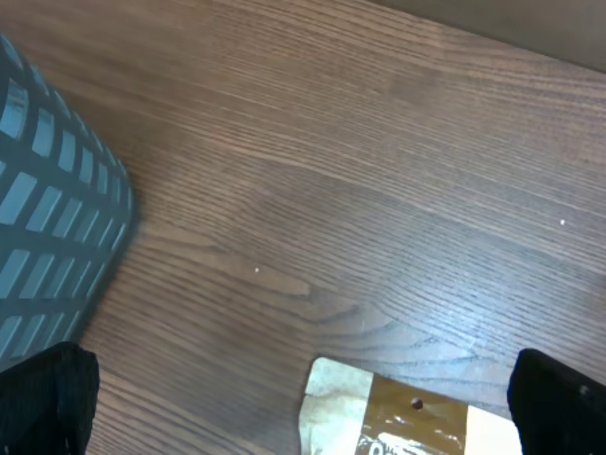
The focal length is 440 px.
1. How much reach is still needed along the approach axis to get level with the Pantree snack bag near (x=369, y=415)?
134 millimetres.
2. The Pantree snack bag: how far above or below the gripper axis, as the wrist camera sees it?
Around 180 millimetres down, I think.
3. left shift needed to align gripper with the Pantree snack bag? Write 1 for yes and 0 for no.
0
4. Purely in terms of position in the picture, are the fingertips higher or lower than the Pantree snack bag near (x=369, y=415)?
In the picture, the fingertips appear higher than the Pantree snack bag near (x=369, y=415).
